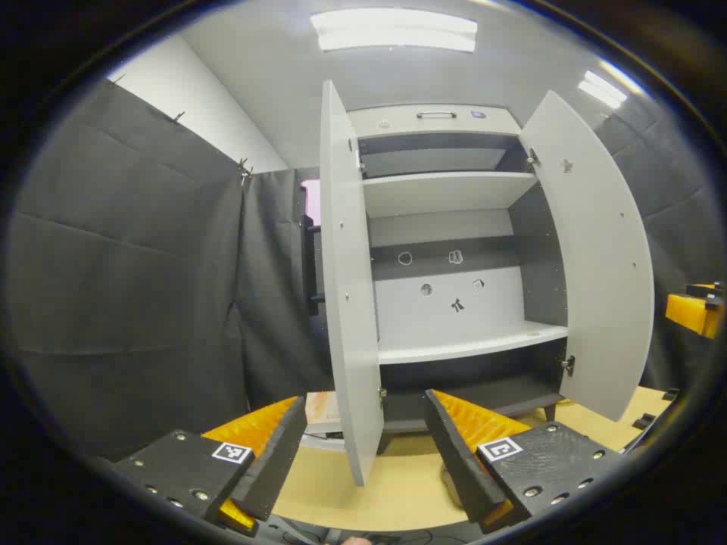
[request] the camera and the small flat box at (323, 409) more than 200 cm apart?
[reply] no
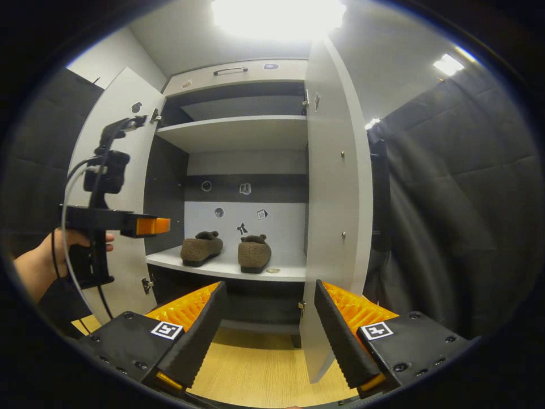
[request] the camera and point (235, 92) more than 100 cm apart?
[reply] no
